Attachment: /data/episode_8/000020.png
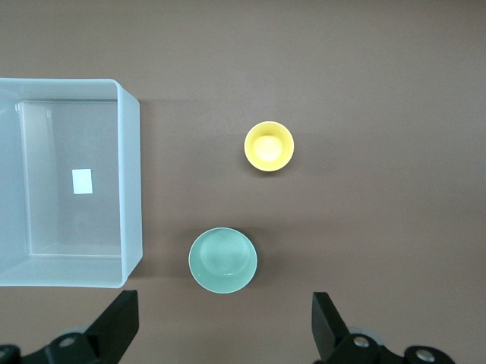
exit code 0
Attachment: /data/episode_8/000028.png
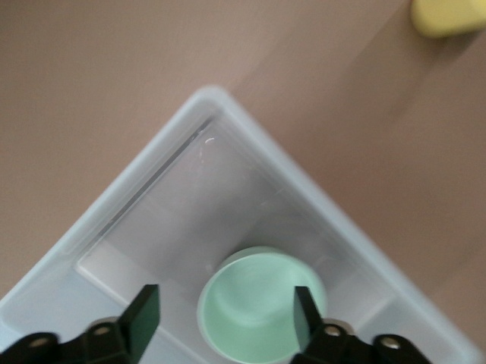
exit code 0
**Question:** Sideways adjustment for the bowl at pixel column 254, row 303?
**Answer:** Right 2.1 centimetres.

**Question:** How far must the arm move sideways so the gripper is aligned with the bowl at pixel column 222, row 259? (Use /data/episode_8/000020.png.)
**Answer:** Left 3.3 centimetres.

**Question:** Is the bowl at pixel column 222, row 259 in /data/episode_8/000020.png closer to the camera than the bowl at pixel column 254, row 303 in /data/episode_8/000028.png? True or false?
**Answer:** False.

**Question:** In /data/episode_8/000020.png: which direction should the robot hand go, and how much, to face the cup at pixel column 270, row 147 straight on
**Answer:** Right 5.4 centimetres, up 9.9 centimetres.

